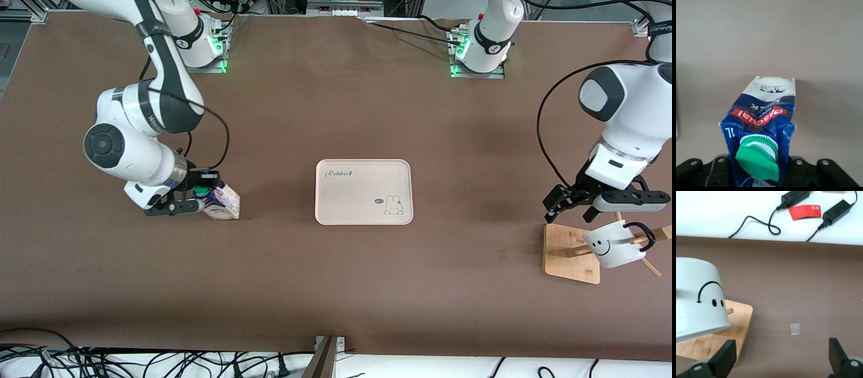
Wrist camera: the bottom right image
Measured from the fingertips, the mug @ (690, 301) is 106 millimetres away.
